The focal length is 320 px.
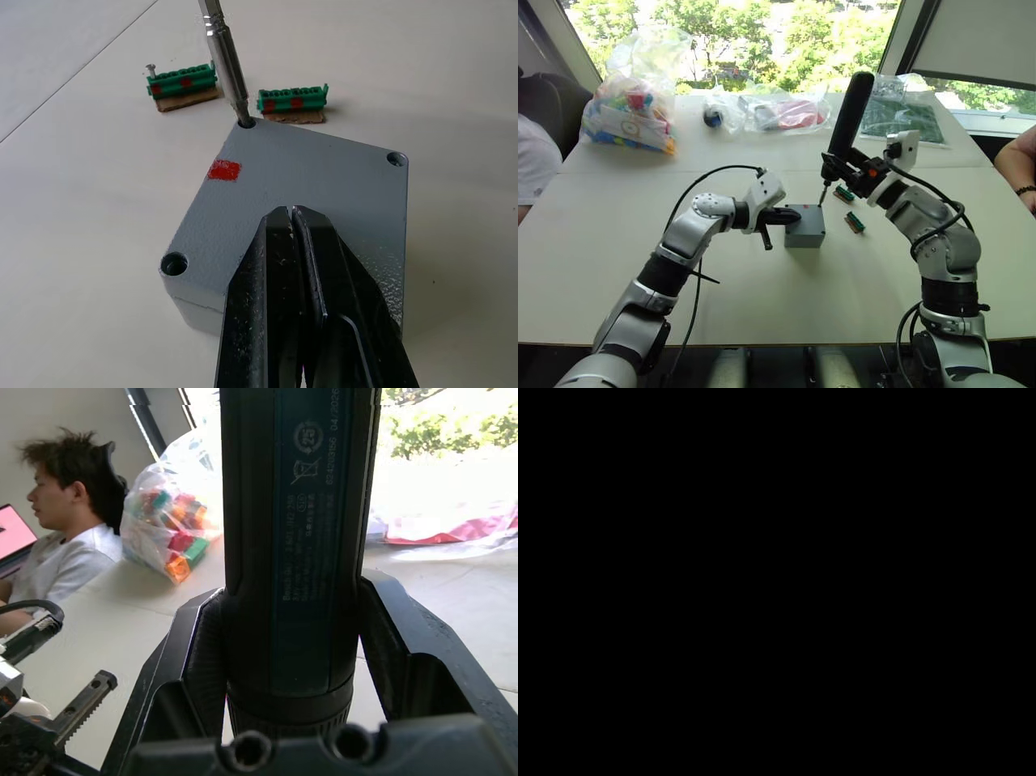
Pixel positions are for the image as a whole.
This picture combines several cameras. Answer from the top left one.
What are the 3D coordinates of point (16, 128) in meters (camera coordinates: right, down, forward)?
(-0.153, -0.041, 0.198)

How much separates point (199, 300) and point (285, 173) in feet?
0.176

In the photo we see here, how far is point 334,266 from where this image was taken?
6.7 centimetres

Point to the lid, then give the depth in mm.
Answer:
(307, 173), 119 mm

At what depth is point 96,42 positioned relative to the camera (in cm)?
26.0

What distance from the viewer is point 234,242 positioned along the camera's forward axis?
102 millimetres

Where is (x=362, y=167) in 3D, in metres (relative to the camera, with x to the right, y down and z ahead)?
(0.040, -0.010, 0.124)

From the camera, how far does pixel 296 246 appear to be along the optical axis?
76 mm

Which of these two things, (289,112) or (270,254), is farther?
(289,112)

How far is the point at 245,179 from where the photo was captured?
0.386ft

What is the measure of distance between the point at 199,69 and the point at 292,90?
0.217 feet

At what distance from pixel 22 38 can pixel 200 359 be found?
0.927ft

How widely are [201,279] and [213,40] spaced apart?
0.255 ft

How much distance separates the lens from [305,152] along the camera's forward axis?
0.127 meters

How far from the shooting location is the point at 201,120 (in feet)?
0.697

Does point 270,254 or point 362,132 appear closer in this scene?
point 270,254

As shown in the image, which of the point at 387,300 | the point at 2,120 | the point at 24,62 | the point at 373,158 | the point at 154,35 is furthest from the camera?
the point at 154,35

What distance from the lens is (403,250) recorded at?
0.326ft
